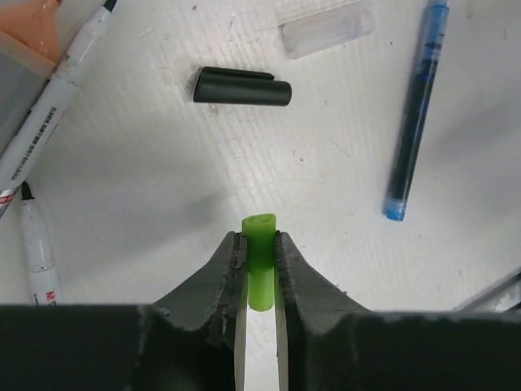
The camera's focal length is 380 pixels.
the black cap seen at (242, 86) major axis length - 4 centimeters
the black cap seen at (242, 86) depth value - 16 centimeters
line length the light green cap seen at (261, 239) to the black cap seen at (242, 86) - 6 centimeters
